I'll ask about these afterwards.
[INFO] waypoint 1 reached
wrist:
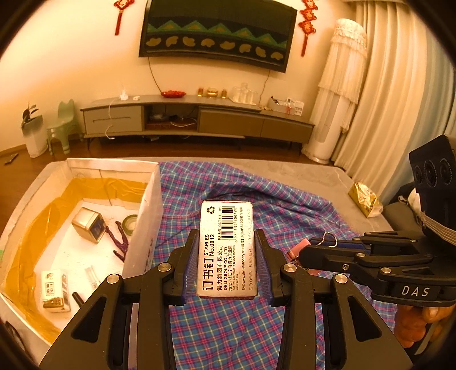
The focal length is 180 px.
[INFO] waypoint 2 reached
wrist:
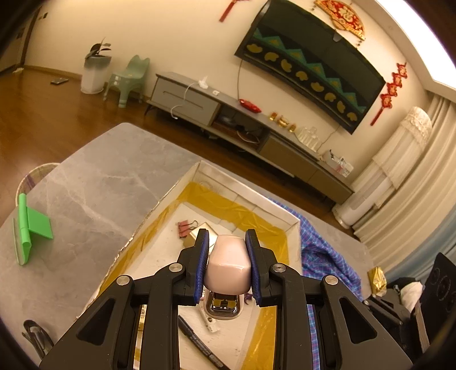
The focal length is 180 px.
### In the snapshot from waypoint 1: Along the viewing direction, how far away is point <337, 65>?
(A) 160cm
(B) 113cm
B

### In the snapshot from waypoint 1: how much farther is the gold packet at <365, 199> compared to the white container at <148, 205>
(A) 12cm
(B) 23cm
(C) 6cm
B

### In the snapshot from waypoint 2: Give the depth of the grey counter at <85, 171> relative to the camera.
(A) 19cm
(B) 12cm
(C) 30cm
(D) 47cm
C

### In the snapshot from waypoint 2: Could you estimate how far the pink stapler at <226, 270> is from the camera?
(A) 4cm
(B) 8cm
B

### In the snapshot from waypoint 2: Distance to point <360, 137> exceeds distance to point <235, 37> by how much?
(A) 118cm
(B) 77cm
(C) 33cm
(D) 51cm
C

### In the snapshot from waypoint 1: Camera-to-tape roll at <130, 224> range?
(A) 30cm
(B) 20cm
A

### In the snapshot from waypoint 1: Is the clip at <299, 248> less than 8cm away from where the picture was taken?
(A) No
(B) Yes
A

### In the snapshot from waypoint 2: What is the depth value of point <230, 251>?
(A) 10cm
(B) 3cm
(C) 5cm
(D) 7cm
A

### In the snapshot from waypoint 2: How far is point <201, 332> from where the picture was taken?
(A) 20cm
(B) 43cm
A

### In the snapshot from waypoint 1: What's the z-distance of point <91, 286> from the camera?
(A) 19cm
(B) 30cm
A

